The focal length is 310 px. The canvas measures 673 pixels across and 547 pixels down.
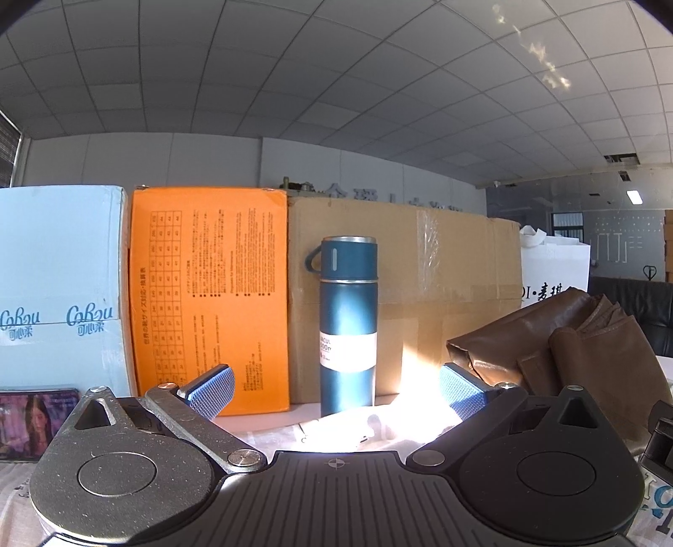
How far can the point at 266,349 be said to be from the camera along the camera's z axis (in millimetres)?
372

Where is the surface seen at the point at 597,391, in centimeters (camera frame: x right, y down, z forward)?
(25.0, 9.8, 21.4)

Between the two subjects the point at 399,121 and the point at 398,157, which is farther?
the point at 398,157

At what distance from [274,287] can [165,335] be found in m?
0.145

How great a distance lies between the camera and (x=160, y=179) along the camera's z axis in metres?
3.219

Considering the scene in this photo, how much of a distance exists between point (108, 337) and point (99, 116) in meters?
3.800

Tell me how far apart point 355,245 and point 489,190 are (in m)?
6.295

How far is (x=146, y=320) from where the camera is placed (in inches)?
12.67

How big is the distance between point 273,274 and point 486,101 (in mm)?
3266

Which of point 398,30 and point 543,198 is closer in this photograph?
point 398,30

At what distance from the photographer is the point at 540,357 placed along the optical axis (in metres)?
0.272

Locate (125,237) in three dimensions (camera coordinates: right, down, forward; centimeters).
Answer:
(-23.3, -5.8, 28.6)

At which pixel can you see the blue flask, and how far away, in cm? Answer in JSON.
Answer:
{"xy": [347, 324], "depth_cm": 32.9}

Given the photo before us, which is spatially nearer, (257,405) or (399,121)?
(257,405)

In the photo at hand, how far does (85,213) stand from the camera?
0.232 meters

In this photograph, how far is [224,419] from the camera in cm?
34.8

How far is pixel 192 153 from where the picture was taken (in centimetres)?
337.7

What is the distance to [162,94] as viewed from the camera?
2313 millimetres
